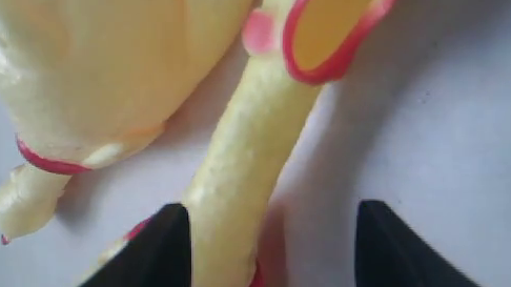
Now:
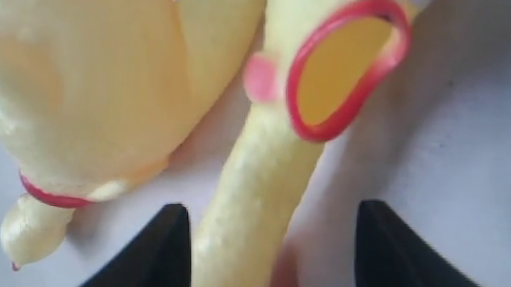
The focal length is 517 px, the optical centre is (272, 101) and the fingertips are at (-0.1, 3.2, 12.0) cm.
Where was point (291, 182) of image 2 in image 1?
[283, 132]
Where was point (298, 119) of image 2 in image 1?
[293, 63]
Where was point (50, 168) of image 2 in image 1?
[51, 125]
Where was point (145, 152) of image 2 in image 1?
[143, 114]
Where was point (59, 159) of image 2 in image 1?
[60, 115]
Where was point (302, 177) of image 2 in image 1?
[293, 127]
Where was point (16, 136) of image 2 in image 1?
[21, 86]
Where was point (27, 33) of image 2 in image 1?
out of view
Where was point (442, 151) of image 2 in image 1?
[426, 109]
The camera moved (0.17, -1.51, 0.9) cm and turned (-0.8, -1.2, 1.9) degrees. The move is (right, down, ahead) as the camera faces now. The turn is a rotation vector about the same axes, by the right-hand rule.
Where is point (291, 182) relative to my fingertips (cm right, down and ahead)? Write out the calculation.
Match in image 1: (283, 132)
Lens distortion: small
Corrected for the turn = (283, 132) rotated by (0.8, 1.2, -1.9) degrees = (295, 124)
Disparity in y = 124 - 182 = -58 px
Pixels from centre = 124 - 101 = 23 px
Depth = (focal length × move down - pixels from centre × move ahead) / disparity = (517 × (-1.51) - 23 × 0.9) / (-58) = (-780.67 - 20.7) / (-58) = -801.37 / (-58) = 13.8 cm
Right of the camera = (x - centre x) × depth / focal length = (291 - 272) × 13.8 / 517 = 0.5 cm
Down from the camera = (y - centre y) × depth / focal length = (182 - 101) × 13.8 / 517 = 2.2 cm
Offset = (right, down, depth) - fingertips = (0.5, 2.2, 13.8) - (-0.1, 3.2, 12.0) = (0.6, -1.0, 1.8) cm
If I closed now, would that point be between the fingertips? no
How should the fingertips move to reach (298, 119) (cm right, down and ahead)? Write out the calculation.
Match in image 1: (293, 63)
Lens distortion: small
Corrected for the turn = (293, 63) rotated by (0.8, 1.2, -1.9) degrees = (302, 55)
Disparity in y = 55 - 119 = -64 px
Pixels from centre = 55 - 101 = -46 px
Depth = (focal length × move down - pixels from centre × move ahead) / disparity = (517 × (-1.51) - (-46) × 0.9) / (-64) = (-780.67 - (-41.4)) / (-64) = -739.27 / (-64) = 11.6 cm
Right of the camera = (x - centre x) × depth / focal length = (298 - 272) × 11.6 / 517 = 0.6 cm
Down from the camera = (y - centre y) × depth / focal length = (119 - 101) × 11.6 / 517 = 0.4 cm
Offset = (right, down, depth) - fingertips = (0.6, 0.4, 11.6) - (-0.1, 3.2, 12.0) = (0.7, -2.8, -0.4) cm
If I closed now, would that point be between the fingertips? no
